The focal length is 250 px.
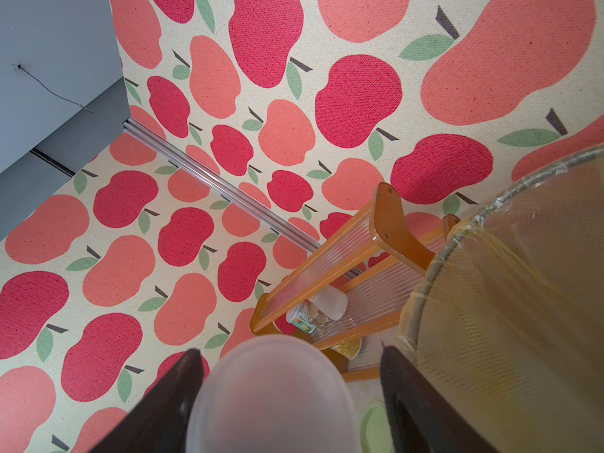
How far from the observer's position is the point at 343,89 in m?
0.46

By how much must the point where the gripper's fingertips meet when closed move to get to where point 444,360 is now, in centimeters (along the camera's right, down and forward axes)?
(12.5, 5.8, 12.8)

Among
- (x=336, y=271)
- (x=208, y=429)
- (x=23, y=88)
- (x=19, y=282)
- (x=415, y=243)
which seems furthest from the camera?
(x=23, y=88)

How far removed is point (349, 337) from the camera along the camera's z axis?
523 mm

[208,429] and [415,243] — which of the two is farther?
[415,243]

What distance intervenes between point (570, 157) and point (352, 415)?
0.23m

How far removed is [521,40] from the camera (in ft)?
1.07

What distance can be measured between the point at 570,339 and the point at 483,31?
34.2 cm

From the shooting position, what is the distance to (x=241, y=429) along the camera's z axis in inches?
3.03

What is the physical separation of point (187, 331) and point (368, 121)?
692 millimetres

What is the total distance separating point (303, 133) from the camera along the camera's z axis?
1.894 feet

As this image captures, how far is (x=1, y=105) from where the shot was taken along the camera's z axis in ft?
4.75

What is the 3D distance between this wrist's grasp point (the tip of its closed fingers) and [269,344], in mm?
18

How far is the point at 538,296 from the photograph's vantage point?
24.2 centimetres

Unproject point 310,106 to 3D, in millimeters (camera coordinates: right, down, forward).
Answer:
(16, -233, 521)

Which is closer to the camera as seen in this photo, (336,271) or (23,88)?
(336,271)

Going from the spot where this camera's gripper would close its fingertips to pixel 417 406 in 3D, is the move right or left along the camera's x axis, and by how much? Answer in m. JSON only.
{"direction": "right", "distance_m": 0.039}

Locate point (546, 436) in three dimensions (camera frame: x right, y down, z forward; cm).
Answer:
(19.6, 15.8, 22.1)

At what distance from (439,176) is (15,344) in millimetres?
1008

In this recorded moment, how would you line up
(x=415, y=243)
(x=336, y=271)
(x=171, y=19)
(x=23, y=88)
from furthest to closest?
(x=23, y=88), (x=171, y=19), (x=336, y=271), (x=415, y=243)

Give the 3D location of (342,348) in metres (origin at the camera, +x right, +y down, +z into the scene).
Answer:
(0.109, 0.310, 0.710)

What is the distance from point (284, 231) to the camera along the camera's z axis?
911mm

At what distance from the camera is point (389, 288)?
20.16 inches

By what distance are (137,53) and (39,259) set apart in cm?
55.7

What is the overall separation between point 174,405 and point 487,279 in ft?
0.89

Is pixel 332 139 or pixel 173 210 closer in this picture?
pixel 332 139

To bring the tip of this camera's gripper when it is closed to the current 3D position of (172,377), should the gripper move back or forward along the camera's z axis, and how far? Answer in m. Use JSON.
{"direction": "back", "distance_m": 0.018}
